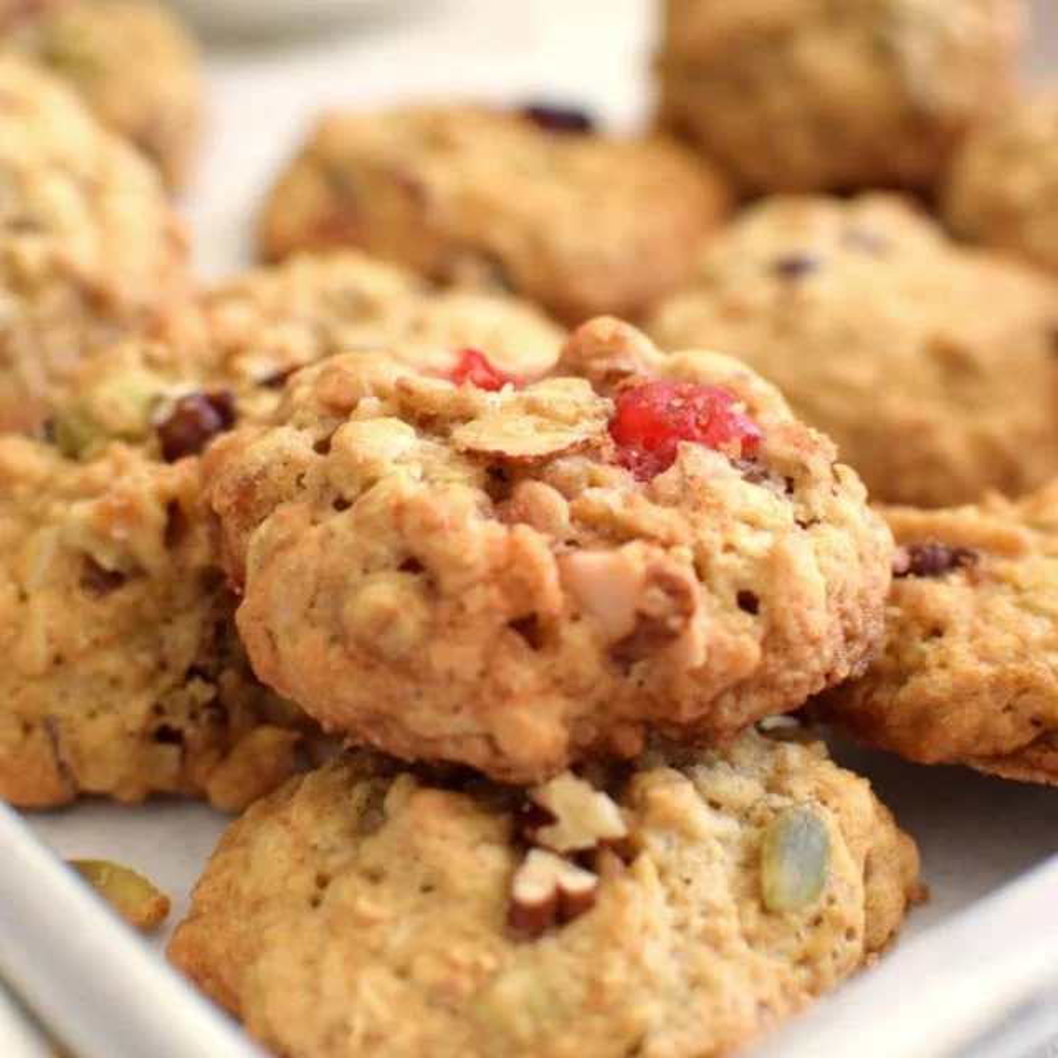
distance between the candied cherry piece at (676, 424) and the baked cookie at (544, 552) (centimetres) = 2.6
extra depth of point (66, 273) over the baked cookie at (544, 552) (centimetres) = 10.0
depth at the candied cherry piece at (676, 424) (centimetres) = 24.1
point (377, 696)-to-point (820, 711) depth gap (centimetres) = 3.4
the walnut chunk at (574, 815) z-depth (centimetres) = 22.5
